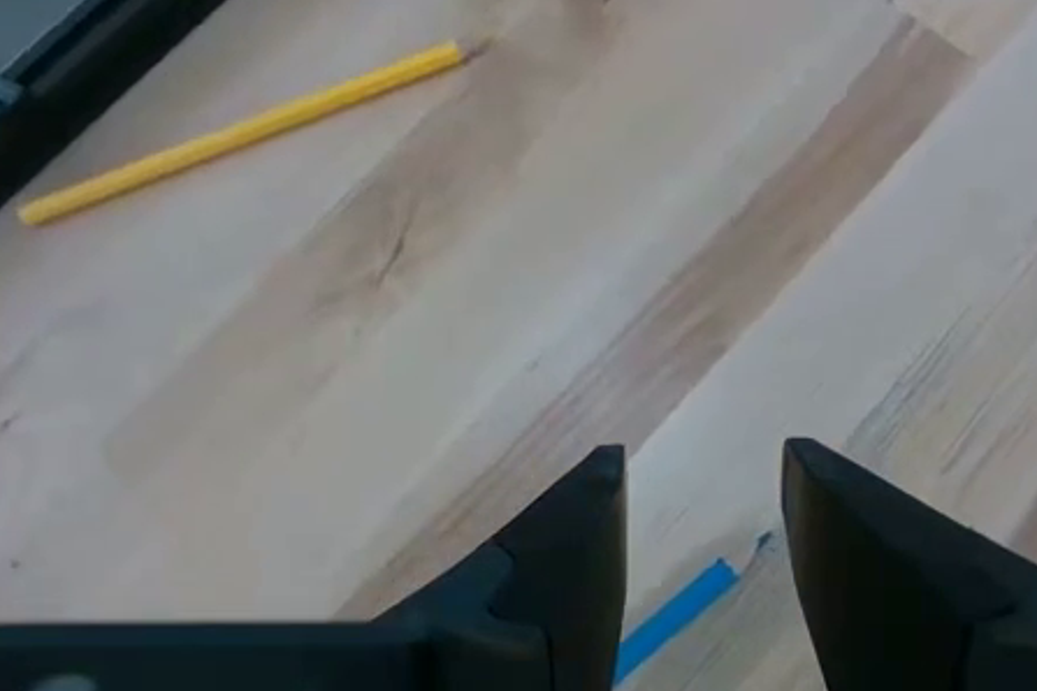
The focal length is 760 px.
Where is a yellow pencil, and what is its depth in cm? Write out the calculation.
Pixel: (242, 133)
Edges: (19, 220), (463, 49)
Apparent size = √((463 - 19)² + (220 - 49)²) = 476 px
Physical size ≈ 16.2 cm
Distance from the camera = focal length · physical size / apparent size = 760 · 16.2 / 476 = 25.9 cm
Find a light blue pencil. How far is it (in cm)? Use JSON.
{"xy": [671, 620], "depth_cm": 21.0}
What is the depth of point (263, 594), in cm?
22.1
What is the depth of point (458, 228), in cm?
24.6
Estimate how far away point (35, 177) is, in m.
0.261
